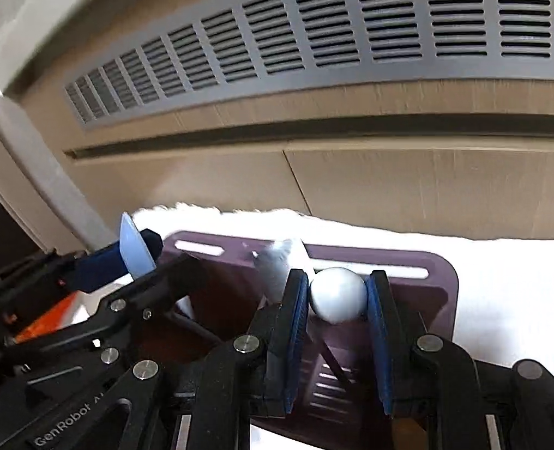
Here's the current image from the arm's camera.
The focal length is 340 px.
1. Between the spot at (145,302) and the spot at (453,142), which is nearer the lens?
spot at (145,302)
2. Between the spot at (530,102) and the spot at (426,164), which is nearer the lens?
spot at (530,102)
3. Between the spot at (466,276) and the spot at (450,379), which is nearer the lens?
spot at (450,379)
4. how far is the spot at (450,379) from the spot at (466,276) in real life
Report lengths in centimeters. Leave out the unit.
19.4
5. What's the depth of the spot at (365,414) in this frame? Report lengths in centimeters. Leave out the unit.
19.1
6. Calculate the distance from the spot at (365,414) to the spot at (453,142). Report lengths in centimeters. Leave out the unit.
19.3
